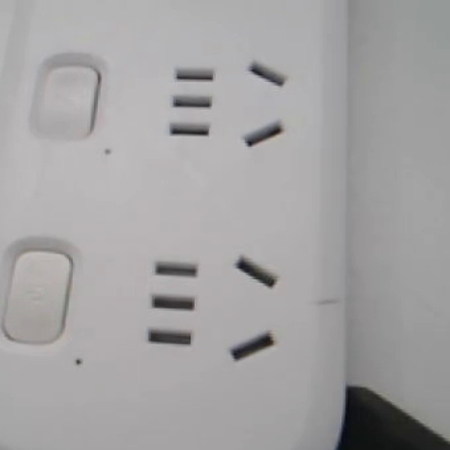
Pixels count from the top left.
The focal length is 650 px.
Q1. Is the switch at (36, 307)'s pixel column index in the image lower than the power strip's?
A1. yes

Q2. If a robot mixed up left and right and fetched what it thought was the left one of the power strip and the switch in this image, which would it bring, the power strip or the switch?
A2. the power strip

